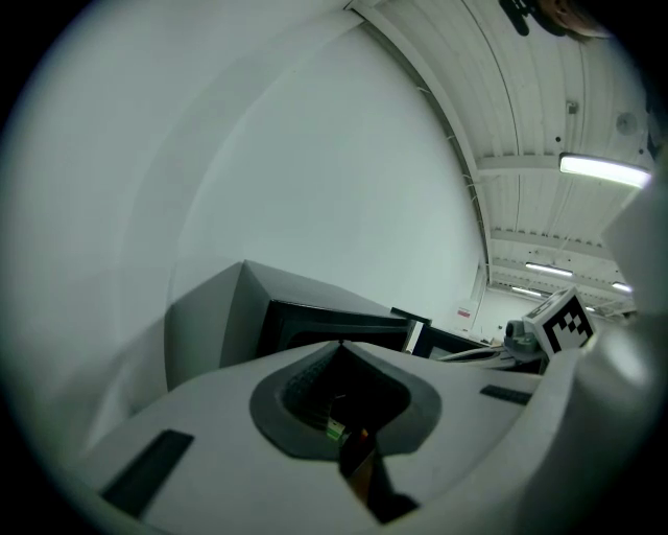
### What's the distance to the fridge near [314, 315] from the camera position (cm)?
18.6 centimeters, roughly.

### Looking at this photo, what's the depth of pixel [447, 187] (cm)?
Roughly 119.3 centimeters from the viewpoint.

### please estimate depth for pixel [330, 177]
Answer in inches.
It's 21.5 inches away.

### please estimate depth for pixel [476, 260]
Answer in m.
Close to 2.498 meters.

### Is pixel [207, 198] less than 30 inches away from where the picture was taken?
yes

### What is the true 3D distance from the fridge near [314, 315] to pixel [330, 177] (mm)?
Close to 528 millimeters.

